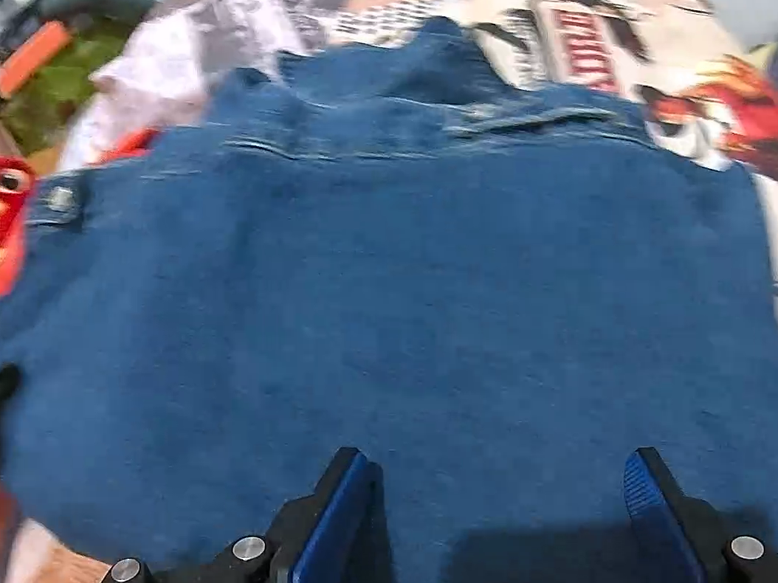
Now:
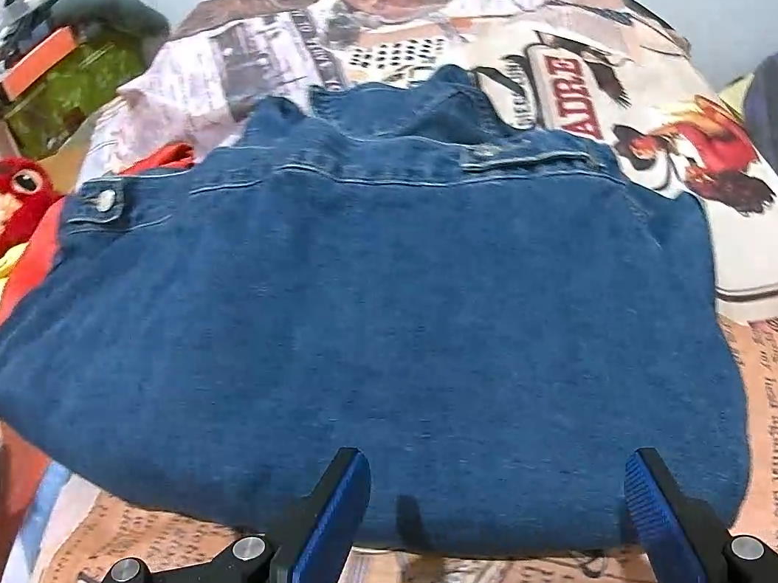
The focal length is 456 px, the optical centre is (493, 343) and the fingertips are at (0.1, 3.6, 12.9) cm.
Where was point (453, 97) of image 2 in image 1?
[441, 50]
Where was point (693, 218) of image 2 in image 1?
[741, 192]
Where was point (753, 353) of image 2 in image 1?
out of view
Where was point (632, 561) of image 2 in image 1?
out of view
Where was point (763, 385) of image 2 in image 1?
out of view
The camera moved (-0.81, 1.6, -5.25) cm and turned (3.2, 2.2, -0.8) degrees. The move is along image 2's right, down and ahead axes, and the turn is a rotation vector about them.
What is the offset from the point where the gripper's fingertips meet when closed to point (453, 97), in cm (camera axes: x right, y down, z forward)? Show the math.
Match in image 1: (441, 50)
Lens distortion: too large to triangulate
Depth ≈ 25.3 cm
Right of the camera ≈ -2.4 cm
Down from the camera ≈ -15.3 cm
From the fingertips = (right, down, depth) − fingertips = (-2.4, -15.3, 25.3) − (0.1, 3.6, 12.9) = (-2.5, -18.9, 12.4) cm
Between the fingers? no
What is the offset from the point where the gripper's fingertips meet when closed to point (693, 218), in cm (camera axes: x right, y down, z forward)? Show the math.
Match in image 1: (741, 192)
Lens distortion: too large to triangulate
Depth ≈ 22.3 cm
Right of the camera ≈ 10.8 cm
Down from the camera ≈ -6.8 cm
From the fingertips = (right, down, depth) − fingertips = (10.8, -6.8, 22.3) − (0.1, 3.6, 12.9) = (10.7, -10.4, 9.4) cm
Between the fingers? no
